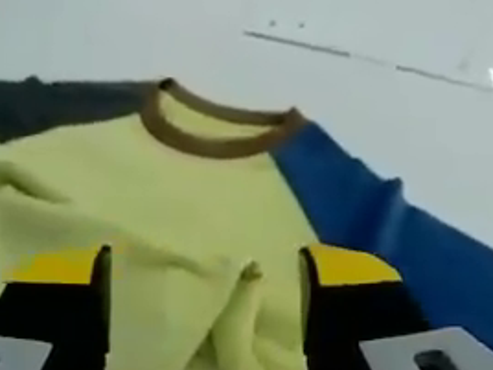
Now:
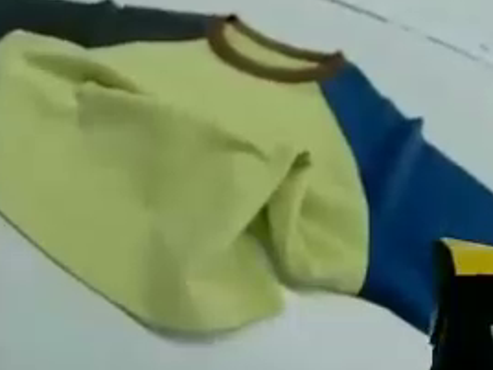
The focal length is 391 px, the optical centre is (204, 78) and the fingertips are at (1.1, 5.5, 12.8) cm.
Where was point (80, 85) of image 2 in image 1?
out of view
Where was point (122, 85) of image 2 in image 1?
[39, 190]
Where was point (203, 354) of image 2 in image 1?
out of view
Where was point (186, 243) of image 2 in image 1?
out of view
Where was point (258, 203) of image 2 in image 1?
[201, 333]
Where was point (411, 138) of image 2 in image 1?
[391, 205]
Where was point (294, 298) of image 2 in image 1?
out of view
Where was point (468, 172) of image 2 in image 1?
[466, 234]
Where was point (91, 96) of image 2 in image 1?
[8, 205]
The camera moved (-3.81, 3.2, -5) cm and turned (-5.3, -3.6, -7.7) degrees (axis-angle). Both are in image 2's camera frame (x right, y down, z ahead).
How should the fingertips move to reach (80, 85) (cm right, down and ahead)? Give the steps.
In image 1: out of view, so can't triangulate
Depth by eye ≈ 31.3 cm
Right of the camera ≈ -10.4 cm
Down from the camera ≈ 0.6 cm
Offset = (right, down, depth) - fingertips = (-10.4, 0.6, 31.3) - (1.1, 5.5, 12.8) = (-11.5, -4.9, 18.5) cm
Would closing now pinch that exact spot? no
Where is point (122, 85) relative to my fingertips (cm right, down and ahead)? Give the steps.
In image 1: (39, 190)
Lens distortion: too large to triangulate
Depth by eye ≈ 29.4 cm
Right of the camera ≈ -6.3 cm
Down from the camera ≈ 0.6 cm
Offset = (right, down, depth) - fingertips = (-6.3, 0.6, 29.4) - (1.1, 5.5, 12.8) = (-7.4, -4.9, 16.6) cm
Would closing now pinch that exact spot? no
